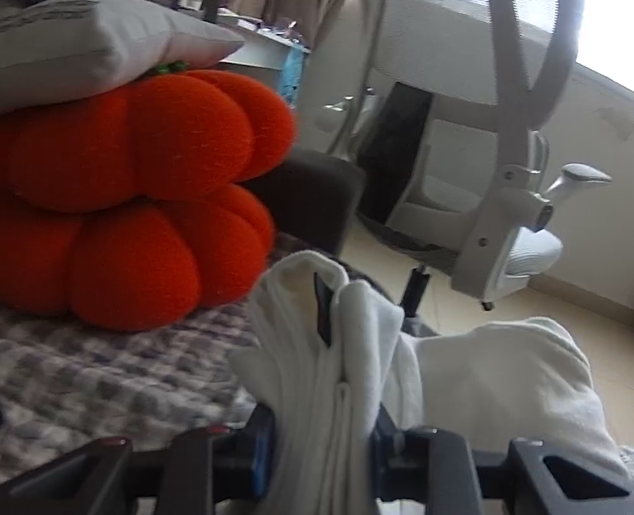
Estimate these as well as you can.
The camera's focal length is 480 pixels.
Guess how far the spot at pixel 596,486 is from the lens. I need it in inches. The spot at pixel 596,486 appears at a camera distance of 2.8 inches.
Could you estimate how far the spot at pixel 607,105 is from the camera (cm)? From the viewpoint of this photo, the spot at pixel 607,105 is 191.4 centimeters away.
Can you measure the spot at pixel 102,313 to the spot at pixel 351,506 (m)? The 3D distance between the spot at pixel 102,313 and the spot at pixel 351,506 comes to 0.369 meters.
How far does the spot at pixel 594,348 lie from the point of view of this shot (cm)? The camera sees the spot at pixel 594,348 at a depth of 176.9 centimeters.
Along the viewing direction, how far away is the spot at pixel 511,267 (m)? Relative to the camera, the spot at pixel 511,267 sits at a depth of 0.864 meters.
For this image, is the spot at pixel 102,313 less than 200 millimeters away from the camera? No.
